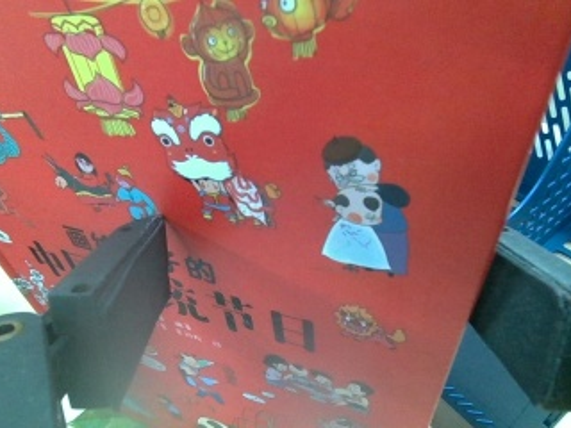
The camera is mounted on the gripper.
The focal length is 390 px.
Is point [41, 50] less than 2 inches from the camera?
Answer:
No.
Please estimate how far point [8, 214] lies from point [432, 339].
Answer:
Around 6.0 inches, point to point.
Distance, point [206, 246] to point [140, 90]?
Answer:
Around 1.6 inches, point to point.
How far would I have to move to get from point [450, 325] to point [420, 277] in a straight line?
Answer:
Roughly 0.6 inches in a straight line.
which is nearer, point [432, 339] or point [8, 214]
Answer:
Point [432, 339], it seems.
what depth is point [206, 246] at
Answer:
Depth: 3.7 inches.
